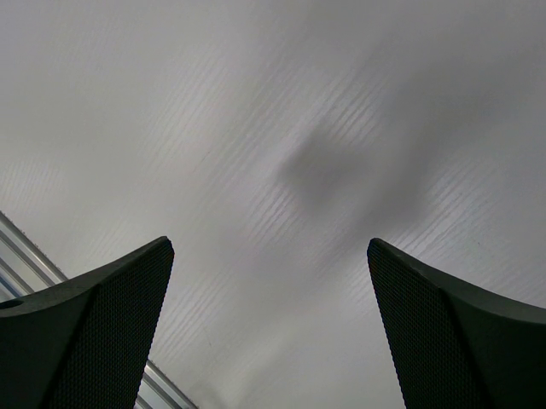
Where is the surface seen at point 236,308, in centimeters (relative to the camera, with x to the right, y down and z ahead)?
(-2.9, 8.1, 25.9)

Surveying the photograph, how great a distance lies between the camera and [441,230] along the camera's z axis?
197 mm

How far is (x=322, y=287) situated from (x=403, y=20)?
169 mm

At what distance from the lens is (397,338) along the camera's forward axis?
0.371ft

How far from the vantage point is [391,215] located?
0.671 feet

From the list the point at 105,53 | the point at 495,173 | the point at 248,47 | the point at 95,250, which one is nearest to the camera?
the point at 495,173

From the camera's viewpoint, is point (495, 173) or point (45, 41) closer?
point (495, 173)

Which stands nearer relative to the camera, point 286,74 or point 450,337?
point 450,337

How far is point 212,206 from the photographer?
243 millimetres

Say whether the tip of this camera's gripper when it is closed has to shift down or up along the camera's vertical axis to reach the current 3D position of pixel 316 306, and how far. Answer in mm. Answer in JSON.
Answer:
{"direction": "down", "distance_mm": 54}

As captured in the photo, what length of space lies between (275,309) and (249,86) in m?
0.159

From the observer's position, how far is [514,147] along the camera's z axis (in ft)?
0.576

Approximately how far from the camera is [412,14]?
0.575 ft

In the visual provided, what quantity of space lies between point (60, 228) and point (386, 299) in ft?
0.958

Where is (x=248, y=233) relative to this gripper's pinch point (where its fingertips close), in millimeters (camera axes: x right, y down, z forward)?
(-15, 3, 90)

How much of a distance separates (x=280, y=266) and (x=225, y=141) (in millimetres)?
95

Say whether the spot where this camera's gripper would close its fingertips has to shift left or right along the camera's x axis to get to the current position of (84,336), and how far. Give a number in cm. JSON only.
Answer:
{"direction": "left", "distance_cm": 4.3}

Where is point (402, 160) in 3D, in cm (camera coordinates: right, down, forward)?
(7.5, -2.5, 19.5)

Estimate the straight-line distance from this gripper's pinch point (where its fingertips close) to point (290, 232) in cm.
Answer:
8.0

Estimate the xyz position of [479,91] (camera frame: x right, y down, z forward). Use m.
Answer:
(0.108, -0.059, 0.174)

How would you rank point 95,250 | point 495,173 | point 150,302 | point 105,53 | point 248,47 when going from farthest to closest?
point 95,250
point 105,53
point 248,47
point 495,173
point 150,302

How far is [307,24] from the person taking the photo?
0.632 ft

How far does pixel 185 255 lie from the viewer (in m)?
0.261

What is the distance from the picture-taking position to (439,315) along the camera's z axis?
3.33 inches

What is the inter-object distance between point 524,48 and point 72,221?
341 mm

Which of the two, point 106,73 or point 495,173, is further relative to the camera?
point 106,73

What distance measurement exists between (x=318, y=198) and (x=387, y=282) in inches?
3.95
